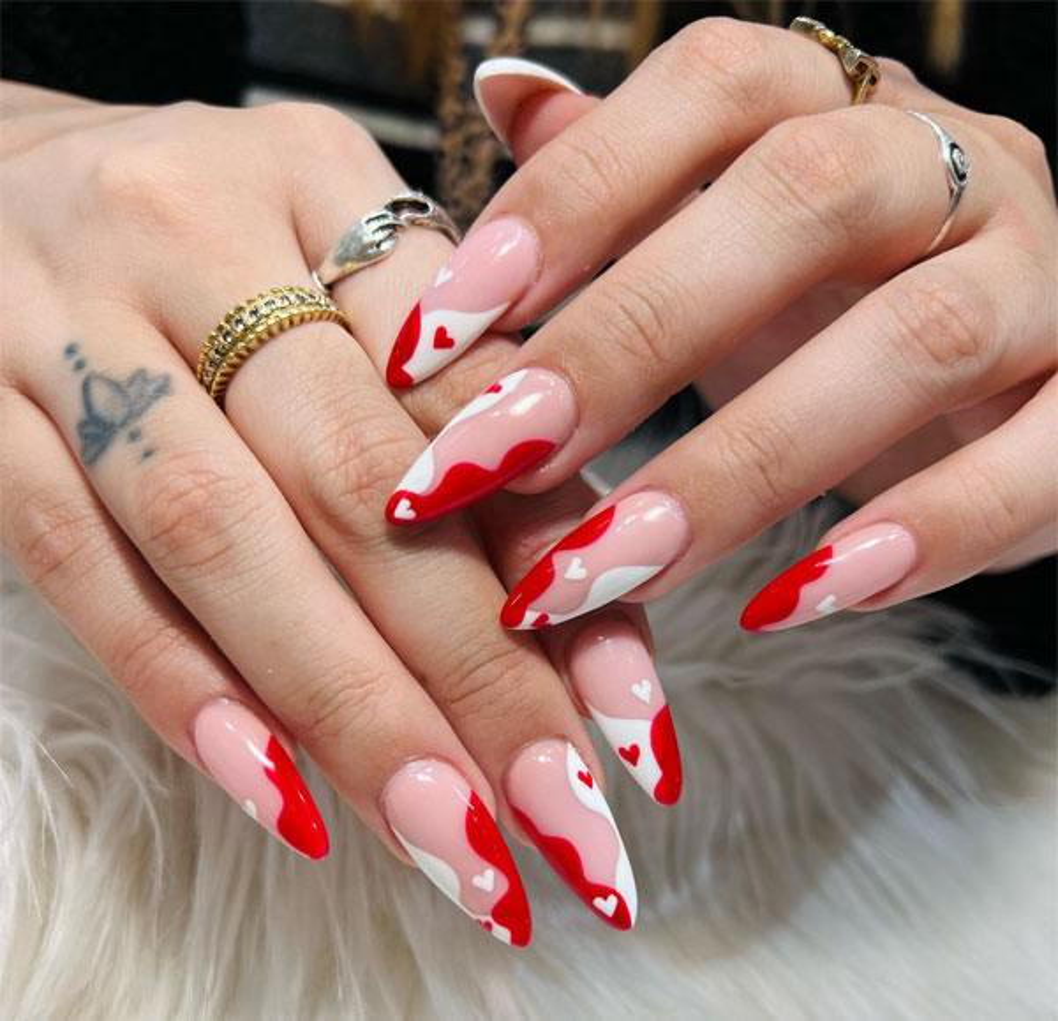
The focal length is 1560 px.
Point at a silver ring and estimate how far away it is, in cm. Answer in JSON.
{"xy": [381, 235], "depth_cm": 20.5}
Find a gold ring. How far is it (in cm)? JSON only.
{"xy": [260, 330], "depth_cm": 19.6}
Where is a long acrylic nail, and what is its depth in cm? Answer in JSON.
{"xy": [457, 845], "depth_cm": 18.4}
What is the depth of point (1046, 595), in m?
0.265
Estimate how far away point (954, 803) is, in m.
0.222
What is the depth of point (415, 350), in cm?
19.5
